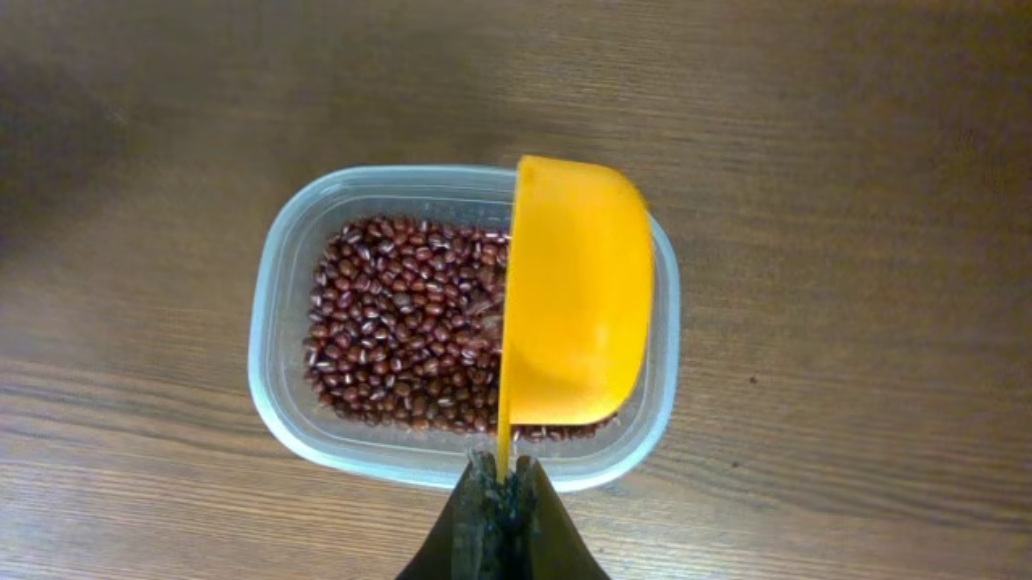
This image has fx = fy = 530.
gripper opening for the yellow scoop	0.030 m
